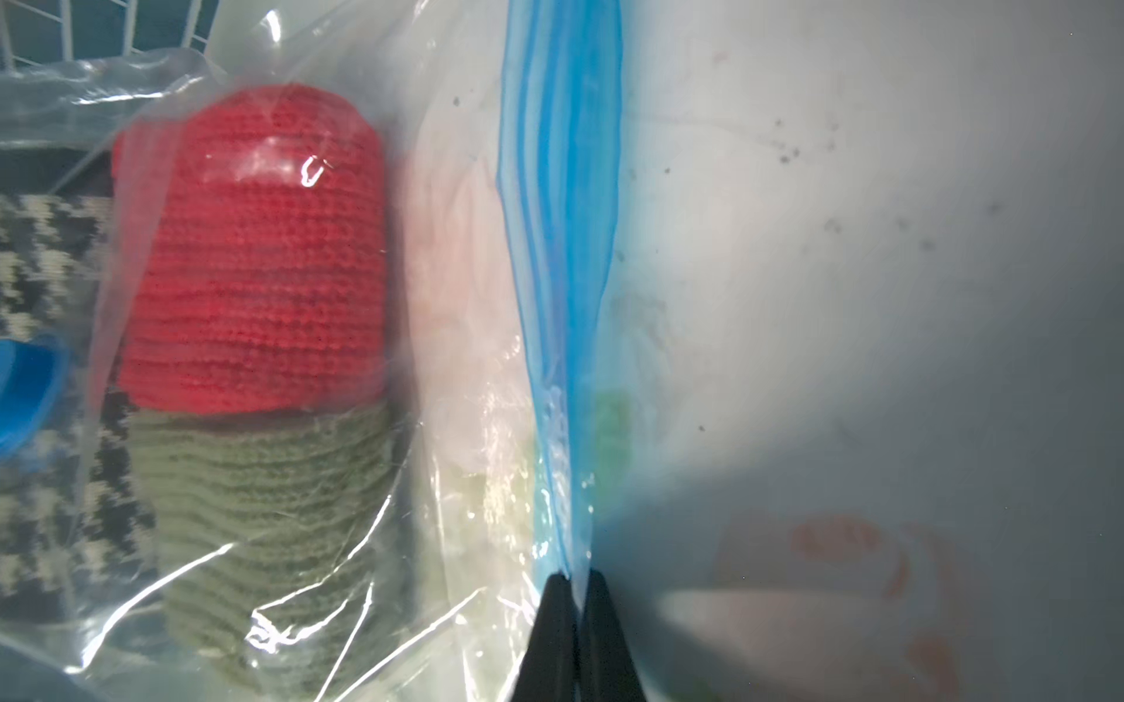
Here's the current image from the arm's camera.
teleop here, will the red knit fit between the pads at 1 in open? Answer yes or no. No
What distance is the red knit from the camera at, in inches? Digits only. 4.0
